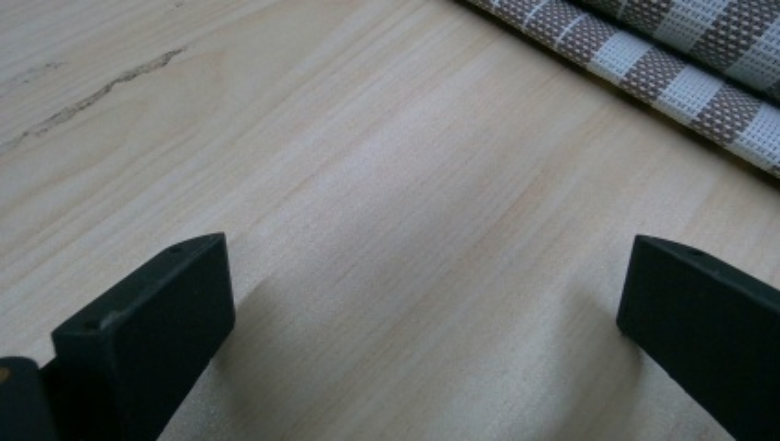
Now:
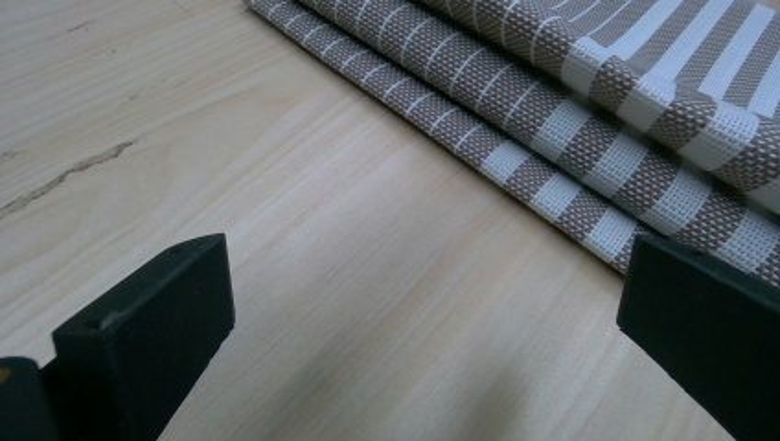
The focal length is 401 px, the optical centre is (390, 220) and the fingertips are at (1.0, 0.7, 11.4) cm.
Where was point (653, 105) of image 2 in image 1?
out of view
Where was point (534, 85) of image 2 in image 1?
out of view
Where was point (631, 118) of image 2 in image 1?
out of view
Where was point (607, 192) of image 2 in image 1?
[761, 84]
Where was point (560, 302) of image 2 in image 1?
[701, 218]
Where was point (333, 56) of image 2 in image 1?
out of view
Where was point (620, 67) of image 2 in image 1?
out of view
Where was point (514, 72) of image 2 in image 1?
out of view
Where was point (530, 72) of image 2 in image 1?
out of view
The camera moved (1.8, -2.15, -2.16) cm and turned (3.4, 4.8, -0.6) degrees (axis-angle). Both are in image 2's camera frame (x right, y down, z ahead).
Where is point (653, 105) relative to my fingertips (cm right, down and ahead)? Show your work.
Match in image 1: out of view, so can't triangulate
Depth by eye ~ 12.1 cm
Right of the camera = (x - centre x) * depth / focal length = (653 - 390) * 12.1 / 401 = 7.9 cm
Down from the camera = (y - centre y) * depth / focal length = (105 - 220) * 12.1 / 401 = -3.5 cm
Offset = (right, down, depth) - fingertips = (7.9, -3.5, 12.1) - (1.0, 0.7, 11.4) = (6.9, -4.2, 0.7) cm
Between the fingers? no
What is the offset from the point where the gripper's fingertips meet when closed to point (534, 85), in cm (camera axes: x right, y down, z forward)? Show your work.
Match in image 1: out of view, so can't triangulate
Depth by eye ~ 14.9 cm
Right of the camera = (x - centre x) * depth / focal length = (534 - 390) * 14.9 / 401 = 5.4 cm
Down from the camera = (y - centre y) * depth / focal length = (85 - 220) * 14.9 / 401 = -5.0 cm
Offset = (right, down, depth) - fingertips = (5.4, -5.0, 14.9) - (1.0, 0.7, 11.4) = (4.4, -5.7, 3.5) cm
Between the fingers? no
